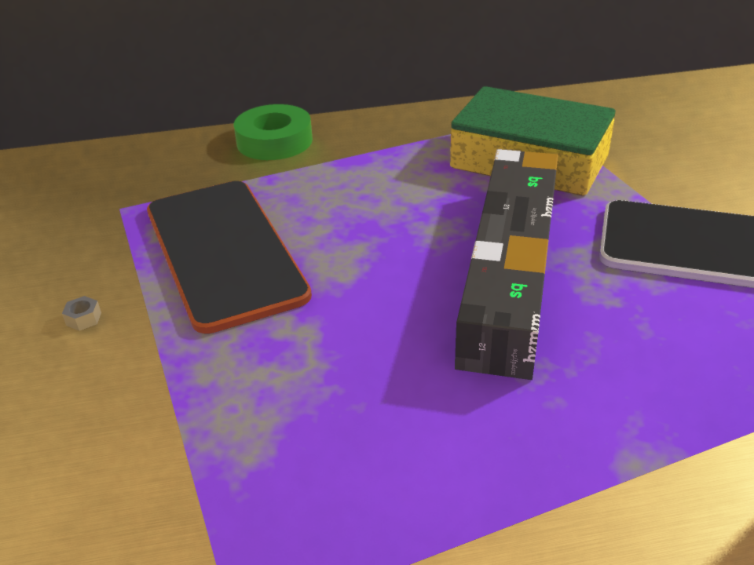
depth check: the sponge seen at (533, 133) vs the nut seen at (82, 313), which is farther
=> sponge
depth from camera for the box seen at (507, 268)
Answer in centimetres. Digits only.
=> 46.5
Between the box seen at (507, 268) and the nut seen at (82, 313), what's the distance (centimetres)? Digits only.
=> 26.0
At what distance from the camera does the point at (681, 254) appear (centimetres)? Digits only.
=> 51.9
I'd like the distance from the camera to the point at (417, 76). Answer in centimetres. Digits only.
=> 92.8
In terms of distance from the camera, by what margin does the point at (315, 107) exceed the point at (503, 120) (centimetres)? Digits only.
=> 32.2
Is the point at (586, 527) nearer to the point the photo was taken from than the point at (558, 133)? (yes/no)
=> yes
